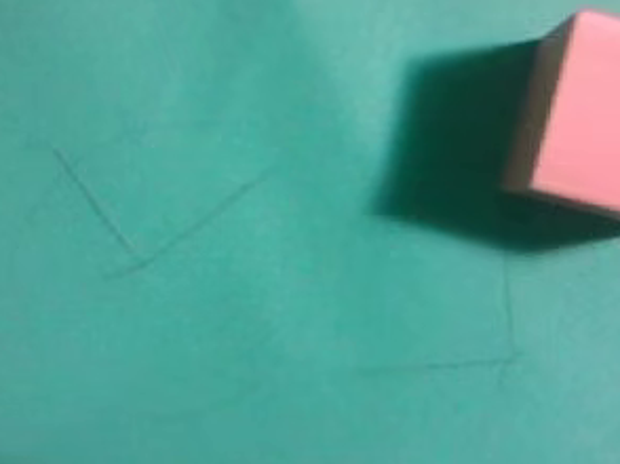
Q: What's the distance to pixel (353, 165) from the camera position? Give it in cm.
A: Around 20.3 cm.
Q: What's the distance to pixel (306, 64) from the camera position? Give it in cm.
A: Around 20.2 cm.
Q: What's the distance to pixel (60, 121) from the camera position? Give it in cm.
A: Around 20.2 cm.
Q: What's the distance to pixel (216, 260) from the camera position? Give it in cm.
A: Around 20.3 cm.
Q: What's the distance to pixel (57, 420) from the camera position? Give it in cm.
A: Around 20.4 cm.
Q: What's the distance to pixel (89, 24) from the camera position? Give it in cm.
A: Around 20.2 cm.
